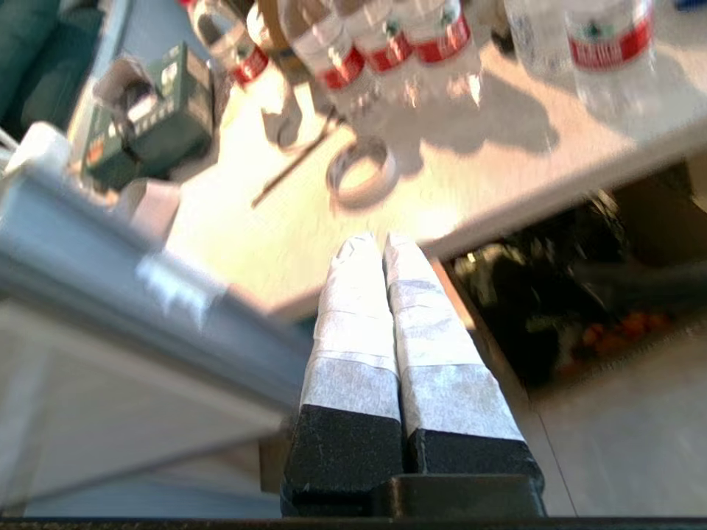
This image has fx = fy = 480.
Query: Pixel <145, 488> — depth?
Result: 25.8 inches.
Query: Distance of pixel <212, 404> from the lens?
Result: 17.7 inches.
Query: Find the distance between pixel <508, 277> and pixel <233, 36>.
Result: 33.9 inches.
